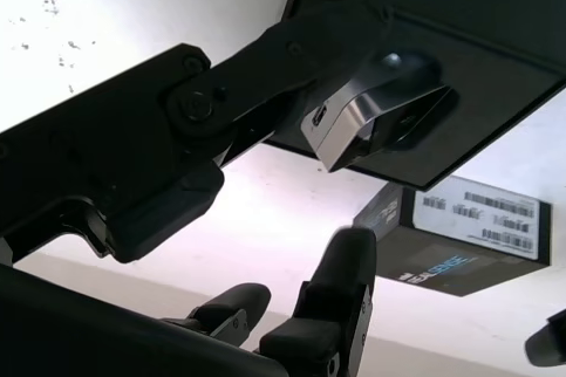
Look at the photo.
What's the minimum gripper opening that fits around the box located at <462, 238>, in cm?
11.3 centimeters or so.

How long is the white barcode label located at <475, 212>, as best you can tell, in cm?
About 7.3 centimeters, I think.

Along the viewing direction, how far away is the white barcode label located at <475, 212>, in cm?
Its depth is about 25.7 centimeters.

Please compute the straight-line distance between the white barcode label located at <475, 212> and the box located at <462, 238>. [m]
It comes to 0.018 meters.

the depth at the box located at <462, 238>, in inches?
Somewhere near 9.9 inches.

